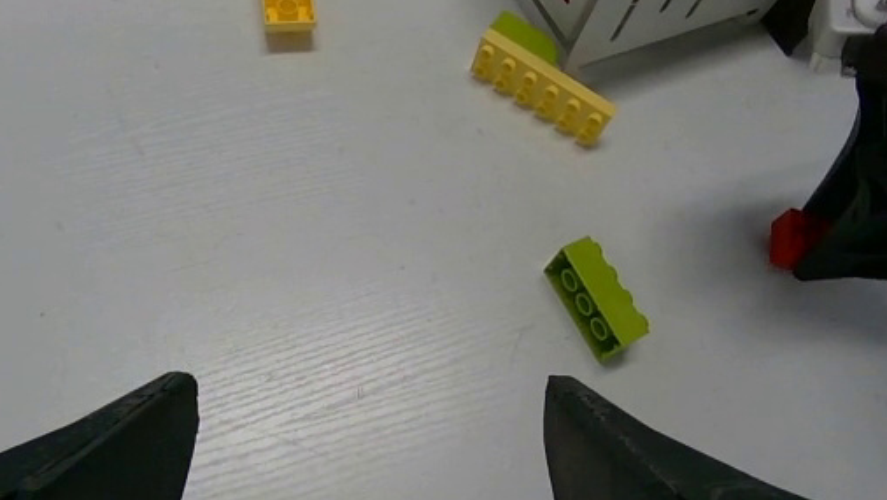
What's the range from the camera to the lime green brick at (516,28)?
Around 43.4 cm.

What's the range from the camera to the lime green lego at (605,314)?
Around 37.2 cm.

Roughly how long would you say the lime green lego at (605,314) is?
Around 6.2 cm.

